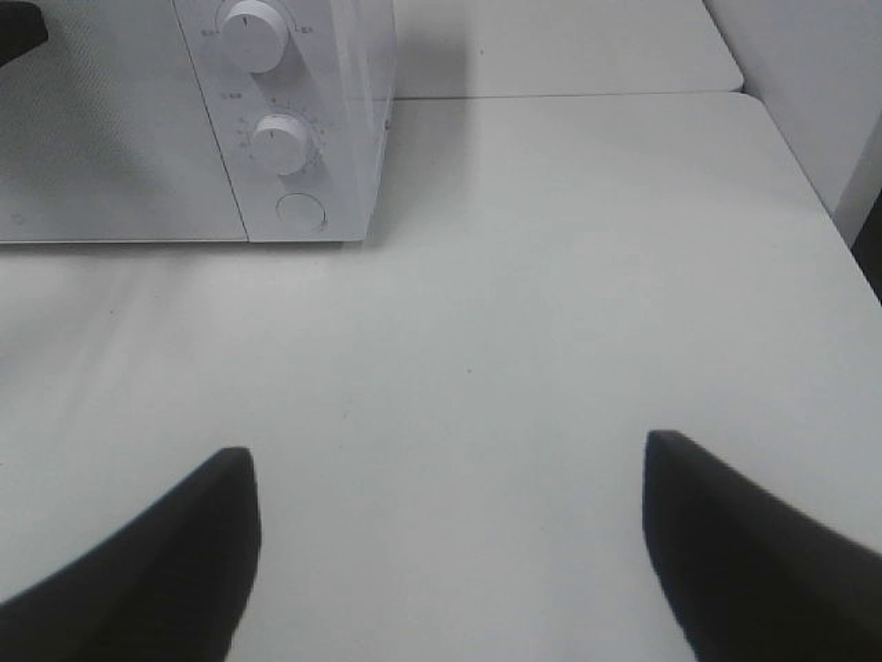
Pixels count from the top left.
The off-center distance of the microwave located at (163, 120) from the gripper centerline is 17.4 cm left.
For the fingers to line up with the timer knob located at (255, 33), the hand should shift 9.9 cm left.
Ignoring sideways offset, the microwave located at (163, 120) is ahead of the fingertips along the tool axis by 37.1 cm.
